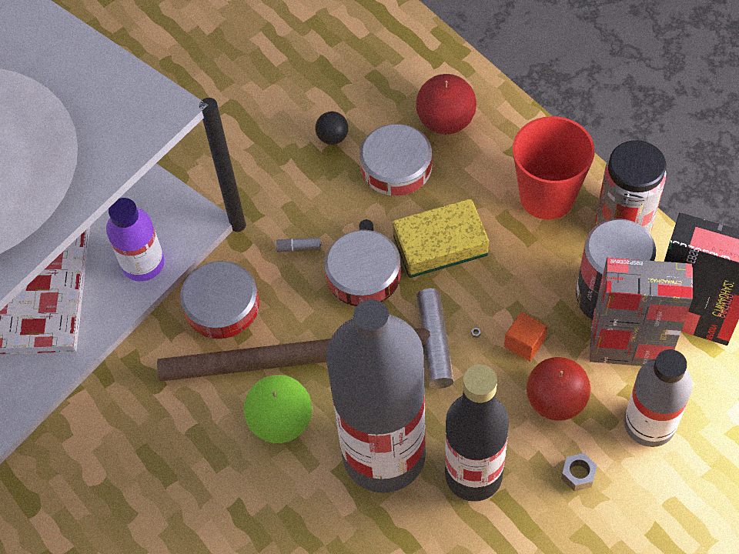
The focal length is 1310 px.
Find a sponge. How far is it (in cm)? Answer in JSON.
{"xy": [440, 238], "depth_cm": 147.0}
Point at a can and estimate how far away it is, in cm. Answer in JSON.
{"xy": [362, 267], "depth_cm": 145.3}
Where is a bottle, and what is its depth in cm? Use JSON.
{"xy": [134, 241], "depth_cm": 141.4}
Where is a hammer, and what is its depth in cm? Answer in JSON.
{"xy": [316, 352], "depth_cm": 141.6}
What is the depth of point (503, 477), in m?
1.361
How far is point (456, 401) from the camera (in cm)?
123.4
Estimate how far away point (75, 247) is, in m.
1.491
